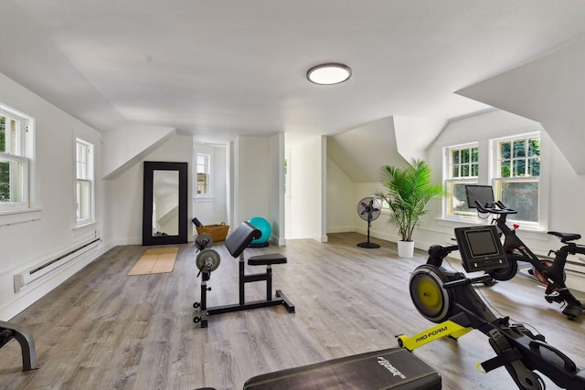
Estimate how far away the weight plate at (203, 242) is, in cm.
303.4
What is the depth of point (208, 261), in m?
2.729
